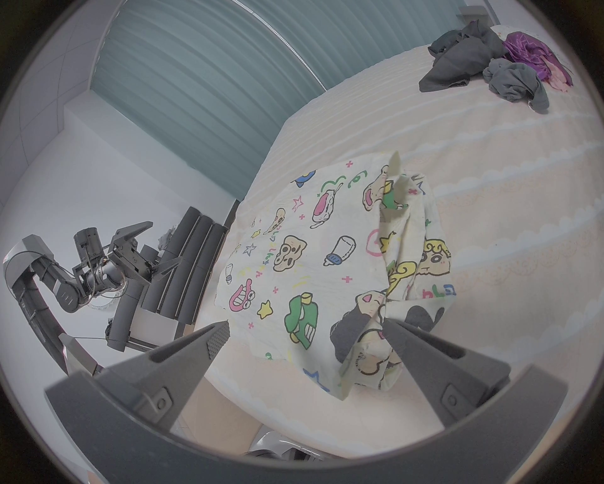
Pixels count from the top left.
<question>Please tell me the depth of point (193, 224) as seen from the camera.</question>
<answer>160.3 cm</answer>
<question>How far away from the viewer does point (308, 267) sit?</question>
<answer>16.4 cm</answer>
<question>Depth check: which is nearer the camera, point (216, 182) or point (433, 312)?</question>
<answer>point (433, 312)</answer>
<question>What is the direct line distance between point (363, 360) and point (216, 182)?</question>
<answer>241.3 cm</answer>
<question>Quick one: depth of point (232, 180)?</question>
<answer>195.9 cm</answer>
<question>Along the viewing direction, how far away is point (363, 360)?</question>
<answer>9.1 cm</answer>
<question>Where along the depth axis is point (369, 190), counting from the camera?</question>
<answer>12.2 cm</answer>
